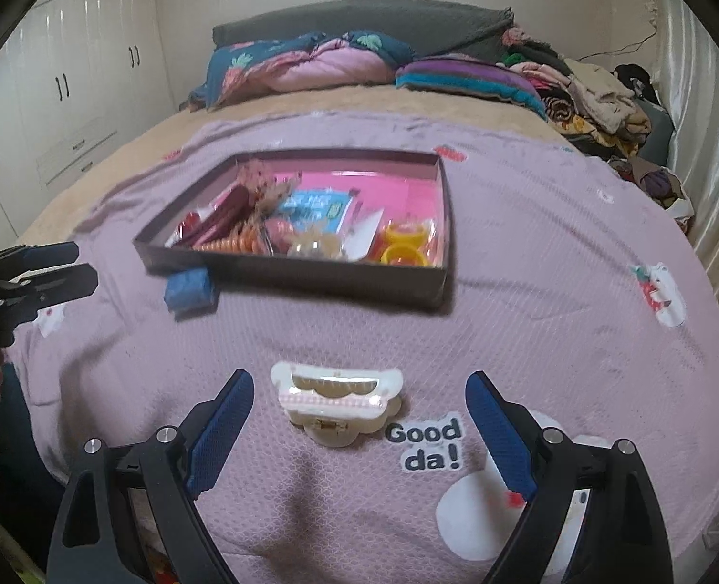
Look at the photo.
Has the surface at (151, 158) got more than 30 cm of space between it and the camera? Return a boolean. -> true
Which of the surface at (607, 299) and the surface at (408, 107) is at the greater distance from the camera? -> the surface at (408, 107)
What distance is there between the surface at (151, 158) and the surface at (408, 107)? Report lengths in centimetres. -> around 76.4 cm
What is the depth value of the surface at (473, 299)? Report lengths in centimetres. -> around 21.0 cm
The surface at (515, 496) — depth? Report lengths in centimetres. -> around 11.8 cm
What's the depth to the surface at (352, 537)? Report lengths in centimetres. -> around 11.4 cm
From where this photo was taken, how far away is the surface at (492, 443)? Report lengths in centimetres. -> around 8.4 cm
